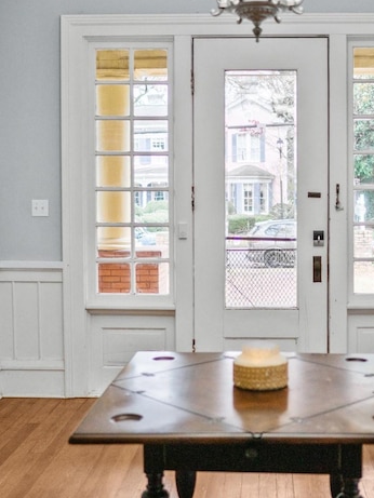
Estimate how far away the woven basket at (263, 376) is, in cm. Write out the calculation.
Opposite edges: (232, 378), (288, 377)
Real size ≈ 16.5 cm
Size in pixels = √((288 - 232)² + (378 - 377)²) = 56 px
Focal length ≈ 740 px
Distance from the camera = focal length × real size / size in pixels = 740 × 16.5 / 56 = 218.0 cm
